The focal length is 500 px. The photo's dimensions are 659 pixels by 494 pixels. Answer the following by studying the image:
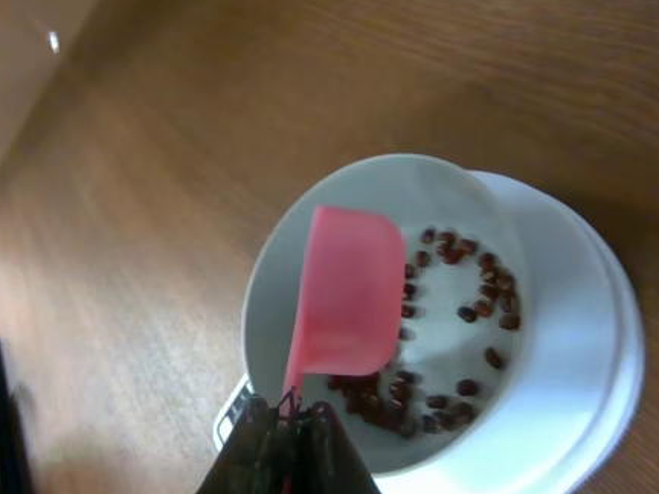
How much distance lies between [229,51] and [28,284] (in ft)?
1.230

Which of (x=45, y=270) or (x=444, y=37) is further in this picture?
(x=45, y=270)

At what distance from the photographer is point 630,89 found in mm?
239

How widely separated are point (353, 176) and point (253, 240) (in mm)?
165

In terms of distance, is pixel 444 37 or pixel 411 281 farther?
pixel 444 37

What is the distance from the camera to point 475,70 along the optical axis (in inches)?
11.59

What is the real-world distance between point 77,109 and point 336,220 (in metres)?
0.689

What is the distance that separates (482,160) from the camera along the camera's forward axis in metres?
0.273

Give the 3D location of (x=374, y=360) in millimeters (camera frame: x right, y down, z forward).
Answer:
(10, 26, 112)

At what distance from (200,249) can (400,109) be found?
7.51 inches

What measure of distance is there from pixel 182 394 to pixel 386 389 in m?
0.199

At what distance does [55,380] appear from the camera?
46.8 cm

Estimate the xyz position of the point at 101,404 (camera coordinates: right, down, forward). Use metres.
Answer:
(-0.195, 0.135, 0.410)

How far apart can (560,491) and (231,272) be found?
0.249 metres

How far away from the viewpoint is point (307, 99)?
0.377 metres

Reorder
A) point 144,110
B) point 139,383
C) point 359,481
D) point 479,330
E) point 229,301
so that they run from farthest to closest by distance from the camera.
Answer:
point 144,110, point 139,383, point 229,301, point 479,330, point 359,481

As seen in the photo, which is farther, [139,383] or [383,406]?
[139,383]

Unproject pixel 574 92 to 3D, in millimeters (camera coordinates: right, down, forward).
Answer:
(122, -78, 254)

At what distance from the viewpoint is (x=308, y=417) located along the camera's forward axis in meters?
0.083

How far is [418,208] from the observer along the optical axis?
0.221 meters

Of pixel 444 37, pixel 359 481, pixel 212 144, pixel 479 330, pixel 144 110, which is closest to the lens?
pixel 359 481

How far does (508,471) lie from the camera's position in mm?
183

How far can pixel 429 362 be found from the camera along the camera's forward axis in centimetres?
20.6
